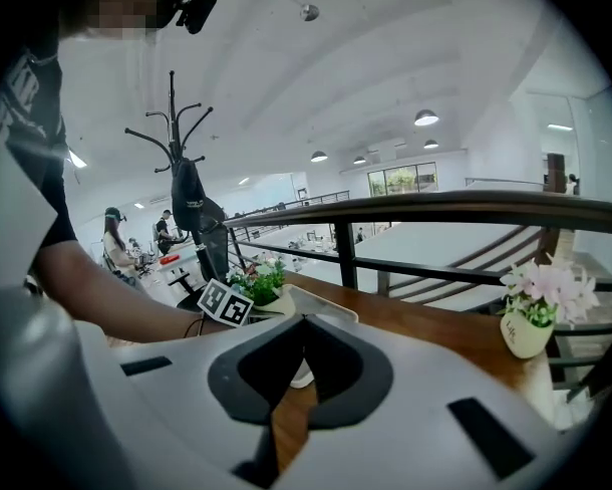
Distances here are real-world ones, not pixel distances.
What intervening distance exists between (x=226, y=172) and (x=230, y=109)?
1.54 m

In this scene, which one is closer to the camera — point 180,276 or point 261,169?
point 180,276

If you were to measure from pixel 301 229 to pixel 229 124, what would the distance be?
3.53m

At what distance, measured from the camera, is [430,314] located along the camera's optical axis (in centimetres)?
30.3

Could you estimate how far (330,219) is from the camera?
0.55 meters

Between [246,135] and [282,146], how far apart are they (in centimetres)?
115.7

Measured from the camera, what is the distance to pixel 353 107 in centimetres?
307.5

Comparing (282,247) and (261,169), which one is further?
(261,169)

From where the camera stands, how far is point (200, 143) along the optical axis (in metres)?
2.69

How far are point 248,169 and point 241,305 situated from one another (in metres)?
4.45

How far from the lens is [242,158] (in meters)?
3.56

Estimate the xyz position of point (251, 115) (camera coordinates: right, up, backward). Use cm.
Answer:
(-133.3, 316.1, -290.3)

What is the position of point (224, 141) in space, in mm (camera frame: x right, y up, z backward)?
(-2033, 2586, -3042)

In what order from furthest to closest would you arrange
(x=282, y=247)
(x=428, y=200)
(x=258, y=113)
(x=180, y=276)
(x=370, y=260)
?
(x=258, y=113) > (x=180, y=276) > (x=282, y=247) > (x=370, y=260) > (x=428, y=200)

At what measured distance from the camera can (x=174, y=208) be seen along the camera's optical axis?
42.5cm

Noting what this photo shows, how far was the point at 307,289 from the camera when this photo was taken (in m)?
0.54

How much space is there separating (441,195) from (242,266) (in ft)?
5.98

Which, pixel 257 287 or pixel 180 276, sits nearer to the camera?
pixel 257 287

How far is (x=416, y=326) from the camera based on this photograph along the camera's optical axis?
289 mm

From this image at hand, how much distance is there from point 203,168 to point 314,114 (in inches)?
126.89

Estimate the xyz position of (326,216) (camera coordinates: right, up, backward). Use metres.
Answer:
(0.076, 0.106, -0.552)

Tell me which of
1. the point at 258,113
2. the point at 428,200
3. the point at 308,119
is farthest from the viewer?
the point at 308,119

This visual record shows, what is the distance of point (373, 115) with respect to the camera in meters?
3.29
